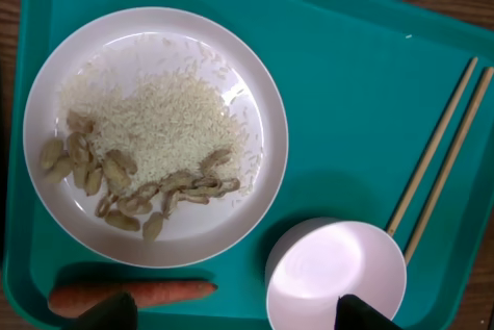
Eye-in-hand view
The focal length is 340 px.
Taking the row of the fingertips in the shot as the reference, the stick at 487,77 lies above it.
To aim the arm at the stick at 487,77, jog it 225 millimeters right and 29 millimeters up.
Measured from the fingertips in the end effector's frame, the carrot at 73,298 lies 123 millimeters left, 114 millimeters down and 120 millimeters forward.
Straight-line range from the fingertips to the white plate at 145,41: 207 millimeters.
